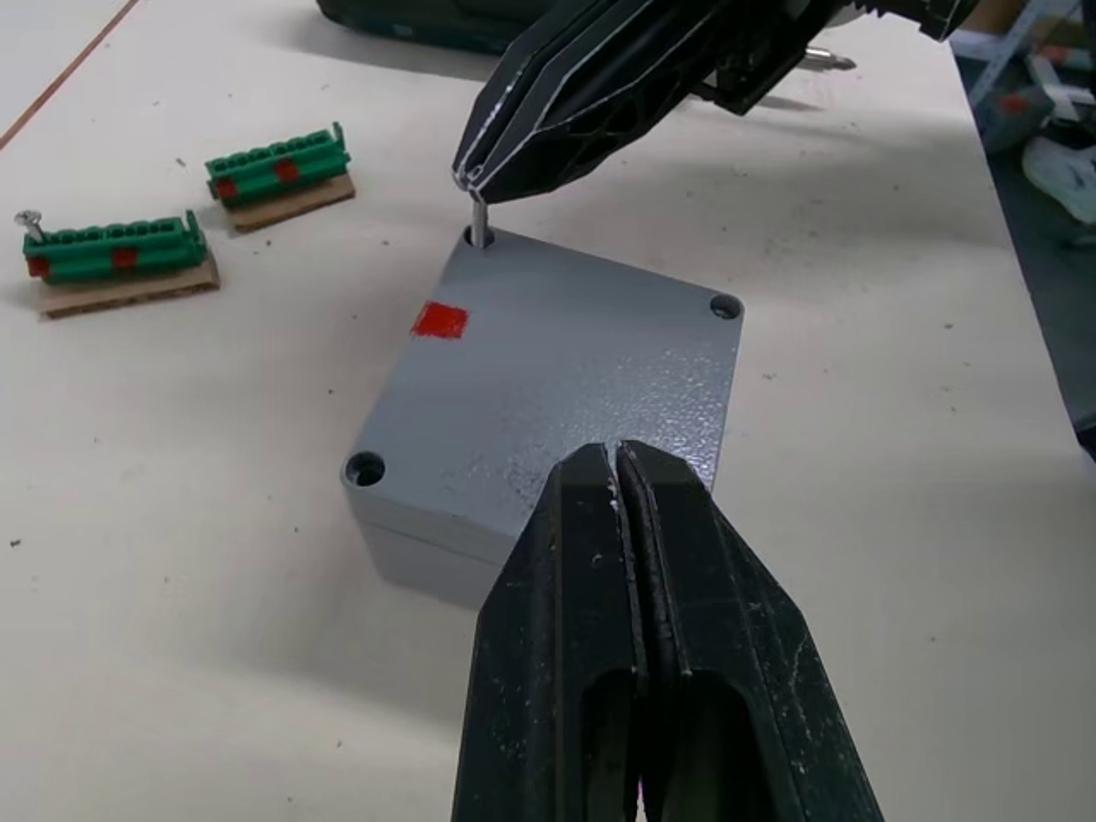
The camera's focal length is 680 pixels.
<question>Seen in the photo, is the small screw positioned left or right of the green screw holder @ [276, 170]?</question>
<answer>Left</answer>
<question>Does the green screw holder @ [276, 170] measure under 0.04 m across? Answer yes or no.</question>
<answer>Yes</answer>
